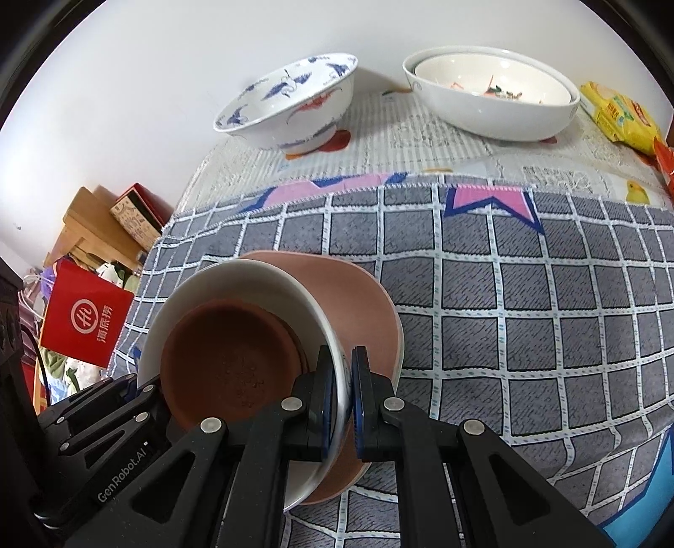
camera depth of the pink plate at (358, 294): 137 millimeters
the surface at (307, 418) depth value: 75 millimeters
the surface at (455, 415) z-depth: 123 millimeters
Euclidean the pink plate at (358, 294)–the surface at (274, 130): 182 millimeters
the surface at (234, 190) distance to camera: 287 millimeters
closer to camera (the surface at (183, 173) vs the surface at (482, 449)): the surface at (482, 449)
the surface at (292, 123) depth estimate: 203 millimeters
